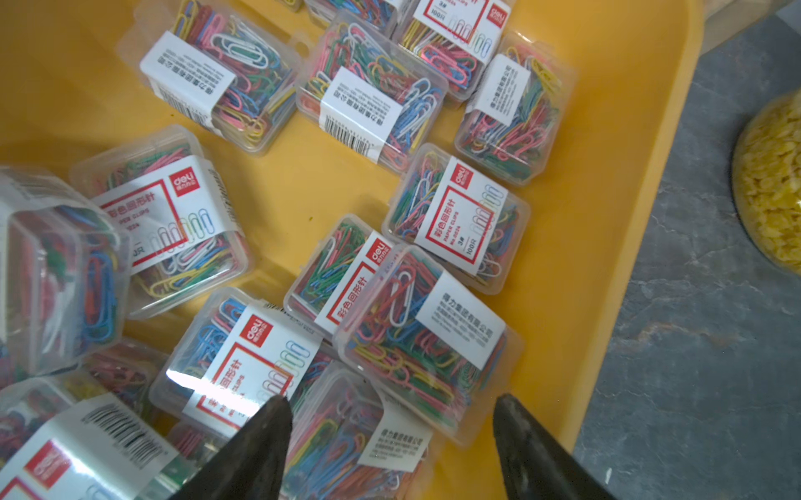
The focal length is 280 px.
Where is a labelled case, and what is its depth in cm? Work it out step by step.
Location: (65, 251)
Opposite edges: (65, 183), (65, 367)
Size in pixels = 367 - 183 = 184 px
Physical size ~ 6.4 cm
Depth = focal length * physical size / size in pixels = 280 * 6.4 / 184 = 9.7 cm
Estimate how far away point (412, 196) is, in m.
0.140
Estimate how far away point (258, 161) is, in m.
0.149
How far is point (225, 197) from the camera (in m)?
0.129
